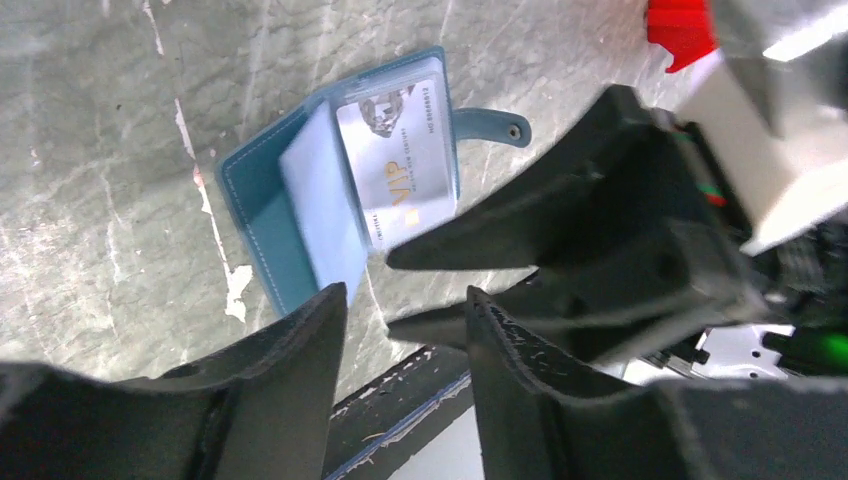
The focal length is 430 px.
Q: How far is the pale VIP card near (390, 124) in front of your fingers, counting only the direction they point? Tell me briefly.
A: 10.6 centimeters ahead.
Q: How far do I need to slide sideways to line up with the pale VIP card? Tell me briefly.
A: From here, 1.2 centimeters to the left.
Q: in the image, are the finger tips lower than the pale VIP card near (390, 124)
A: Yes.
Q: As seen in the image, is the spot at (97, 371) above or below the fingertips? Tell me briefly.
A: In the image, the spot at (97, 371) is below the fingertips.
